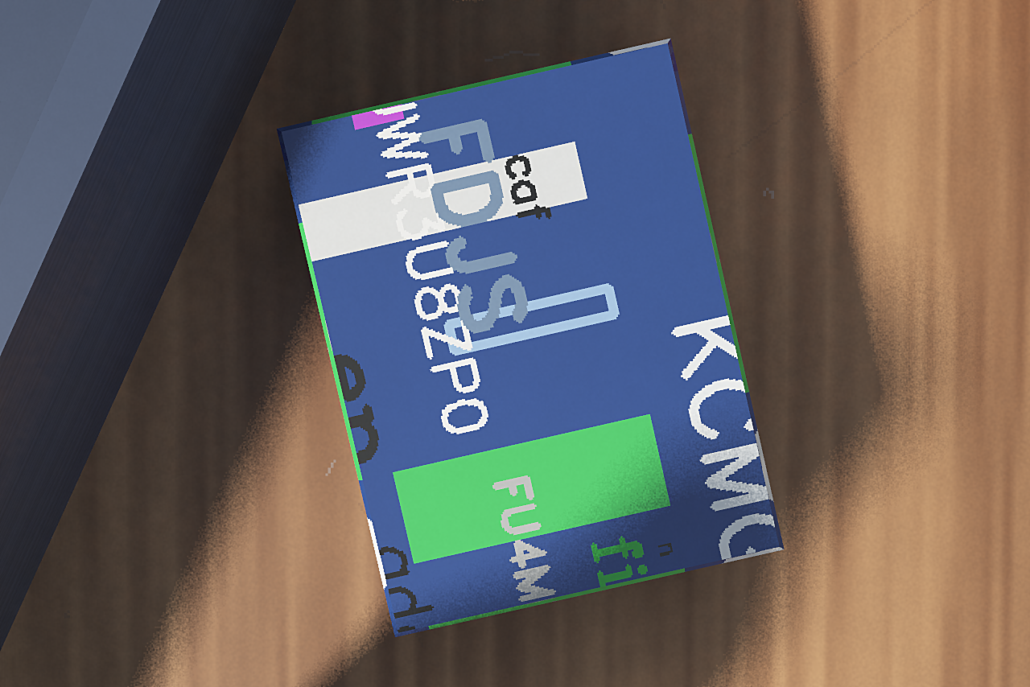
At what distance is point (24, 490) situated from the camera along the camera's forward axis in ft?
0.783

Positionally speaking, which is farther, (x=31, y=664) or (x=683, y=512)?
(x=31, y=664)

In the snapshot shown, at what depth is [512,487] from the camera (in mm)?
244

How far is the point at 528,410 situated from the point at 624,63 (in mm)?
61

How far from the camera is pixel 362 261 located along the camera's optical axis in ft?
0.797

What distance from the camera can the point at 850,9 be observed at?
0.880 ft

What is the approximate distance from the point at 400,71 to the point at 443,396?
6.6cm

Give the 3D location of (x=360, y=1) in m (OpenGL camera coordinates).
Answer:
(-0.029, 0.064, -0.268)

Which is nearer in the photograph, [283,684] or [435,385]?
[435,385]

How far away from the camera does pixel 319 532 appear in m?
0.272

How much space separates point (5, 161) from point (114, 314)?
4.5cm

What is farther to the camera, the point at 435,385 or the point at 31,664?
the point at 31,664

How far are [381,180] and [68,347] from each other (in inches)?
2.27

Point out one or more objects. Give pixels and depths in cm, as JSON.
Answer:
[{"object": "box", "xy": [531, 337], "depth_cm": 24.3}]

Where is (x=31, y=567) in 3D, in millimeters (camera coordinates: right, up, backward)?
(-90, -42, -268)

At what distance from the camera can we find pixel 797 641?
0.273 metres

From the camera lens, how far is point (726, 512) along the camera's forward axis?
0.245 metres

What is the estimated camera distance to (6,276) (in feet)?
0.641
